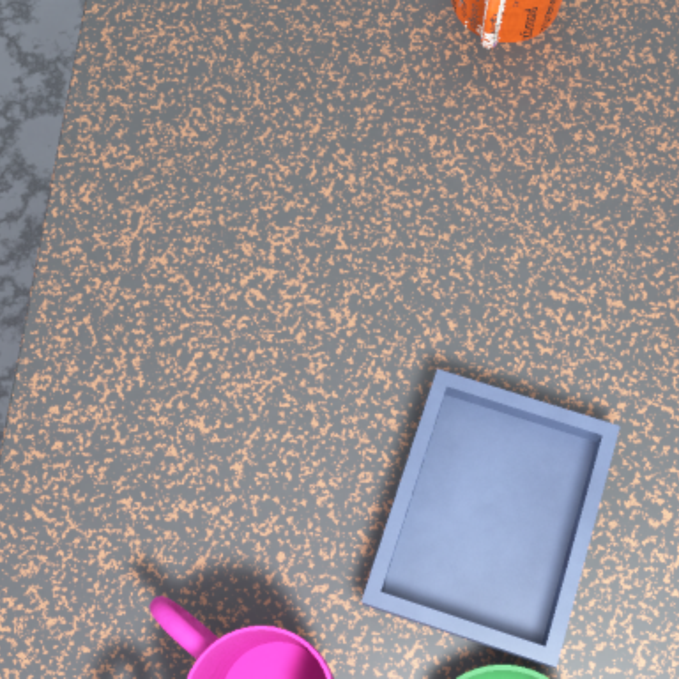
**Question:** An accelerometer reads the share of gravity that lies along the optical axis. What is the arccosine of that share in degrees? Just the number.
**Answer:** 18

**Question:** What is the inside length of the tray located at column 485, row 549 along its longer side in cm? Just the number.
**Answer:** 11.8

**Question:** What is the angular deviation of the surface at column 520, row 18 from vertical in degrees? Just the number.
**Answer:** 3

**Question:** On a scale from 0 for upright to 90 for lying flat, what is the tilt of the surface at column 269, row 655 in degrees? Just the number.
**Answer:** 89

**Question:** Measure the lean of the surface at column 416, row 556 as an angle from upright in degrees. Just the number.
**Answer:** 90

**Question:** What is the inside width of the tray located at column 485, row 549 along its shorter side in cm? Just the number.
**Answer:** 9.1

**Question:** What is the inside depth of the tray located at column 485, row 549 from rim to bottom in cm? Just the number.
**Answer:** 1.9

